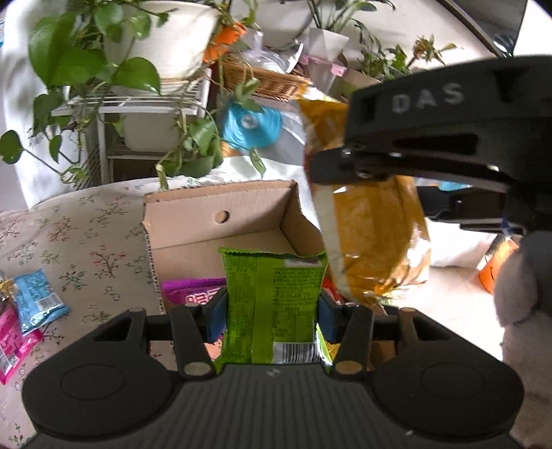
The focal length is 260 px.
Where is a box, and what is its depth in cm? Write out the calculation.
Position in the image: (259, 216)
Edge pixels: (149, 255), (298, 199)
Span in pixels = √((298 - 149)² + (255 - 199)²) = 159 px
Actual span ≈ 20.3 cm
Depth = focal length × actual span / span in pixels = 260 × 20.3 / 159 = 33.2 cm
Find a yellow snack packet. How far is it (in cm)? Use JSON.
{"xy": [372, 225], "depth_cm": 10.8}
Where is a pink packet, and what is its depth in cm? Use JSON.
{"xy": [198, 292], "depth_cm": 22.3}
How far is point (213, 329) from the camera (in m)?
0.102
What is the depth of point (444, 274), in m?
0.906
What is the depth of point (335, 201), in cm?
11.9
